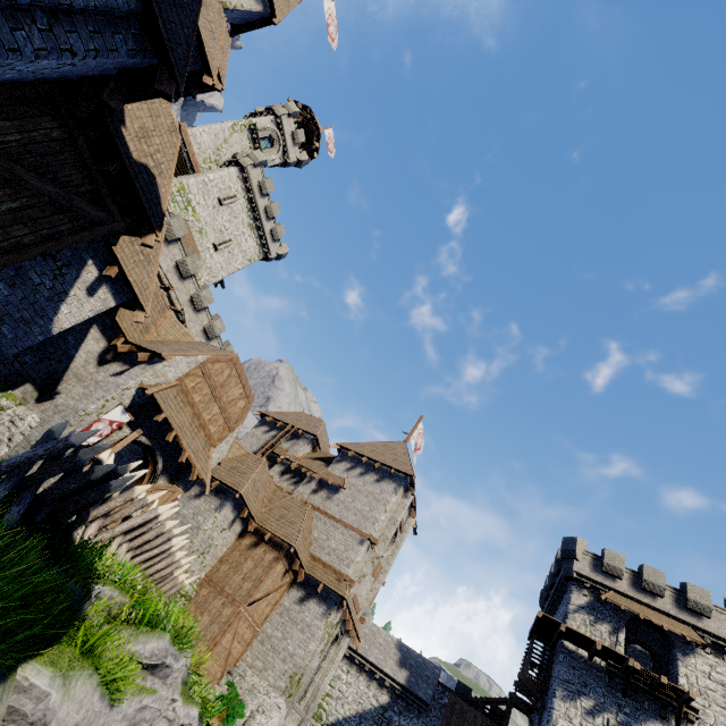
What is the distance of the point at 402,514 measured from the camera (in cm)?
2580

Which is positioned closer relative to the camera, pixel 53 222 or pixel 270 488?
pixel 53 222

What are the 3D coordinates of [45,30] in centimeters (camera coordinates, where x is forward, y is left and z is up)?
(552, 482, 506)

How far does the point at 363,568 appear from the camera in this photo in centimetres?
2311

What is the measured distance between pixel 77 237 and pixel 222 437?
38.9ft

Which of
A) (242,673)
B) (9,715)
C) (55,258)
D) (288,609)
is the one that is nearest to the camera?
(9,715)

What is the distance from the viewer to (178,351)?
1598cm

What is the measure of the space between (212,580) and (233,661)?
4.04m

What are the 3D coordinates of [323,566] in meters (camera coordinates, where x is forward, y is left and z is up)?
(22.39, 2.41, -12.56)

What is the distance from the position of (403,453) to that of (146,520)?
2324cm

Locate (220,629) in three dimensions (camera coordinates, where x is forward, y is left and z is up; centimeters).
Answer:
(1752, 687, -1284)

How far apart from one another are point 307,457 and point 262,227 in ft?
89.5

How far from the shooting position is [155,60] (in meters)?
7.16

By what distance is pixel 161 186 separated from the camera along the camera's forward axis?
1048 centimetres

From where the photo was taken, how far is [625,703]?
2234cm

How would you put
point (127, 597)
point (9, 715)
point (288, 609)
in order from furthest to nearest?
point (288, 609) > point (127, 597) > point (9, 715)

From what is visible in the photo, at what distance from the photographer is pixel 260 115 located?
43.4 meters

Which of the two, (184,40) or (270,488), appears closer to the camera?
(184,40)

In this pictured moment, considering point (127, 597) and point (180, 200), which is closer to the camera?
point (127, 597)

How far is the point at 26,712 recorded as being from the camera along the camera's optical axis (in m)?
5.20

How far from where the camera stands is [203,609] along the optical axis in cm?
1831

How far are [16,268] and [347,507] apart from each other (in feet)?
71.3

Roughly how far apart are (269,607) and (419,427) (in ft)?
66.0
